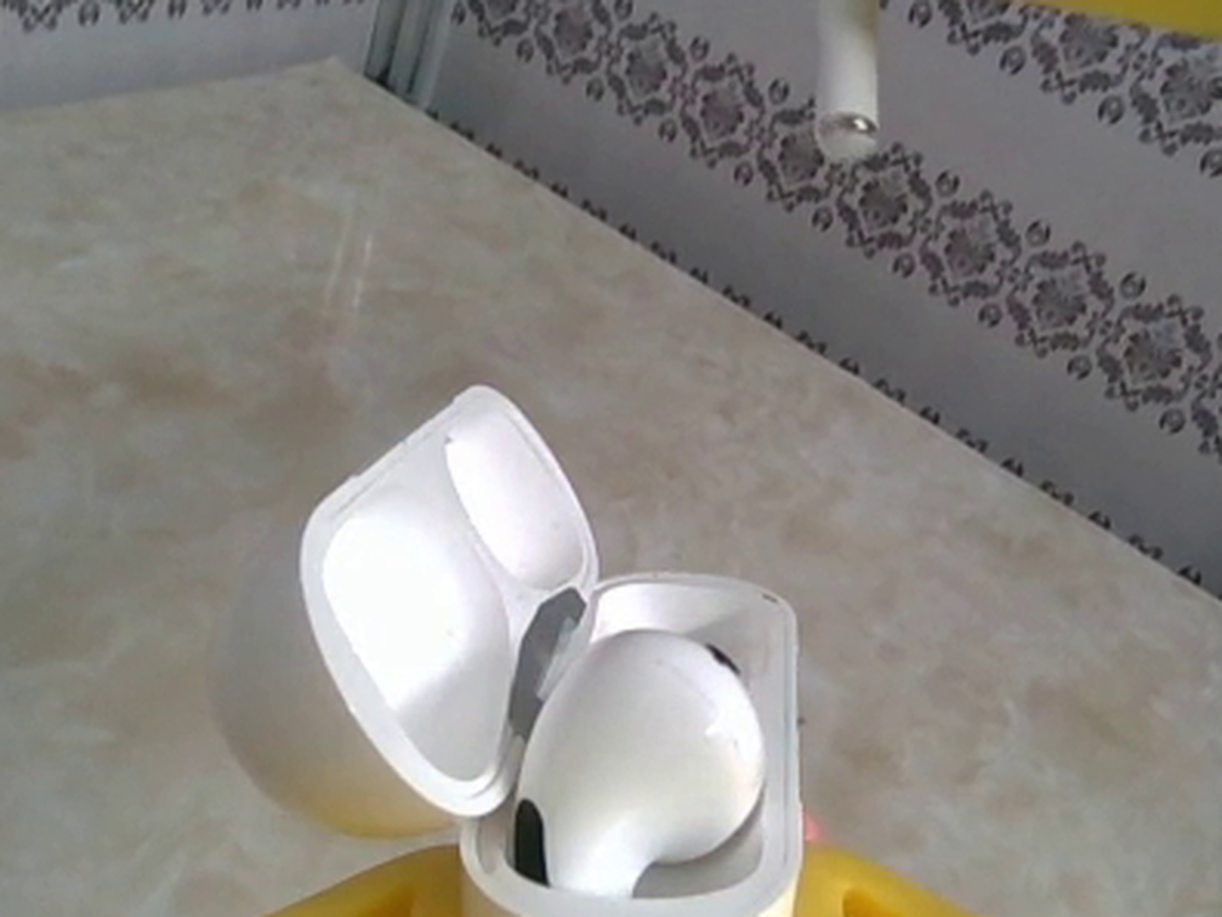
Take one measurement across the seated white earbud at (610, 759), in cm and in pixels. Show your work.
True size ≈ 1.5 cm
Edge pixels: (529, 743), (762, 790)
Size in the image = √((762 - 529)² + (790 - 743)²) = 238 px
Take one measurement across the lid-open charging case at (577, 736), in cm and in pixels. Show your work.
True size ≈ 3.6 cm
Edge pixels: (299, 532), (787, 889)
Size in the image = √((787 - 299)² + (889 - 532)²) = 605 px
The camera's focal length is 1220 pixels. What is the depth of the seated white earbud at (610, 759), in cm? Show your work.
Distance from the camera = focal length × true size / size in the image = 1220 × 1.5 / 238 = 7.7 cm
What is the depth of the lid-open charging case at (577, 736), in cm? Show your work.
Distance from the camera = focal length × true size / size in the image = 1220 × 3.6 / 605 = 7.3 cm
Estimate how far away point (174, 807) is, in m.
0.347
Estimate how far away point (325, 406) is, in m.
0.518
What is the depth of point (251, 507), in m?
0.454
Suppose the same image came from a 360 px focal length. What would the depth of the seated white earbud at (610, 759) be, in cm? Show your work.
Distance from the camera = focal length × true size / size in the image = 360 × 1.5 / 238 = 2.3 cm
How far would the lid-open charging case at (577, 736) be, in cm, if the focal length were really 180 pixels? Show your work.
Distance from the camera = focal length × true size / size in the image = 180 × 3.6 / 605 = 1.1 cm
